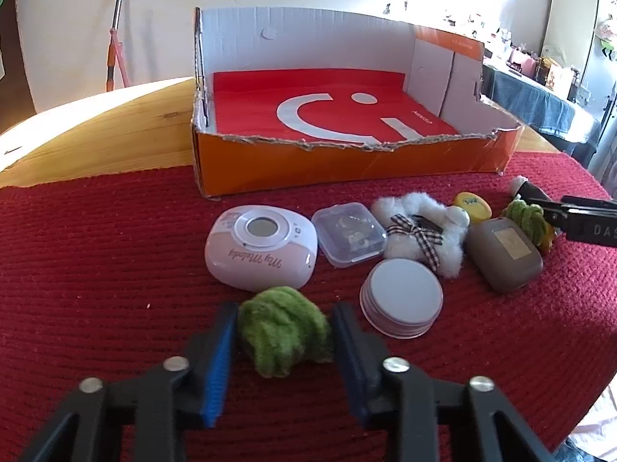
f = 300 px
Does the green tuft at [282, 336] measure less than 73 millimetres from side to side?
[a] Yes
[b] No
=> a
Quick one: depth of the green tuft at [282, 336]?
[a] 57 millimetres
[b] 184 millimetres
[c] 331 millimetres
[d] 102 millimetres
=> d
